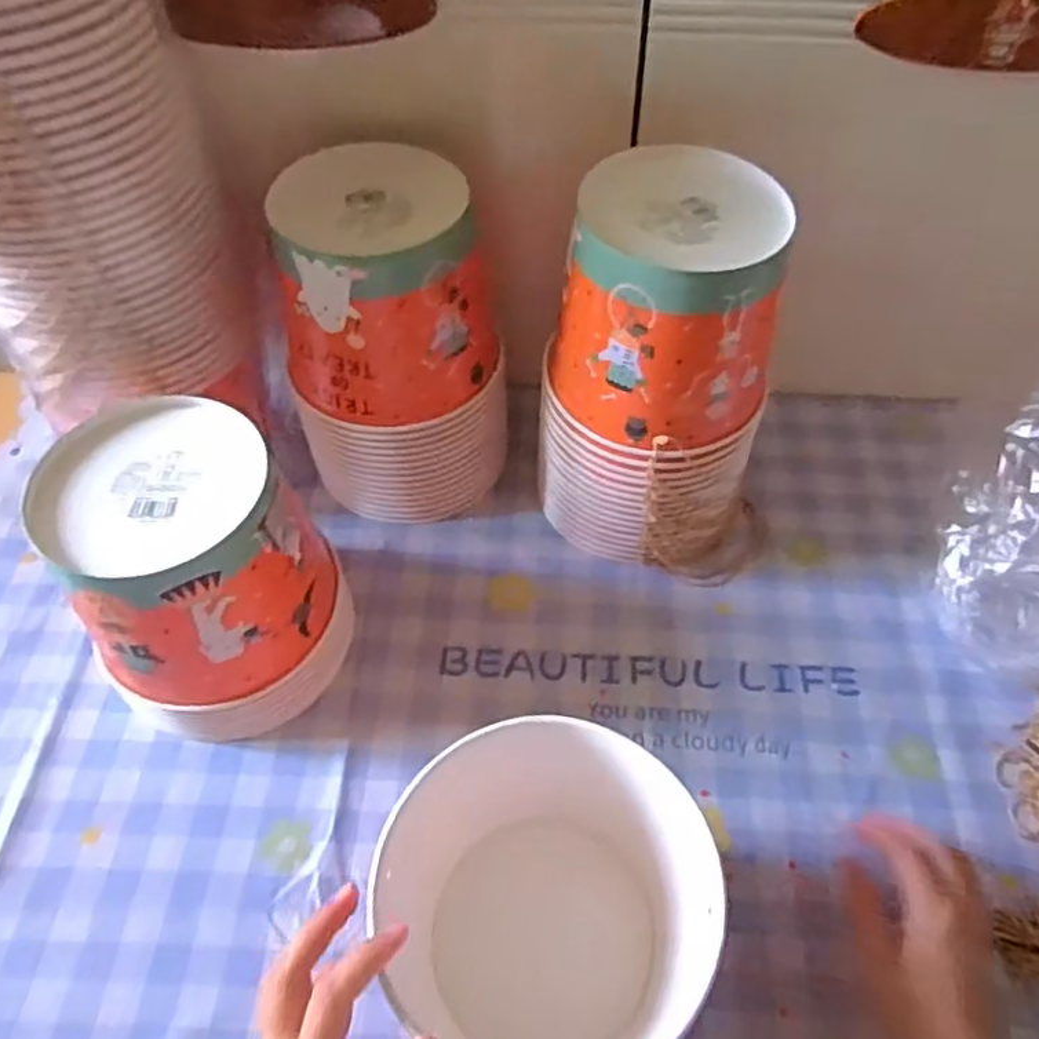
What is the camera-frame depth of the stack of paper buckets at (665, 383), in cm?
57.2
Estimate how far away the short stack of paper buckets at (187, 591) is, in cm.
52.2
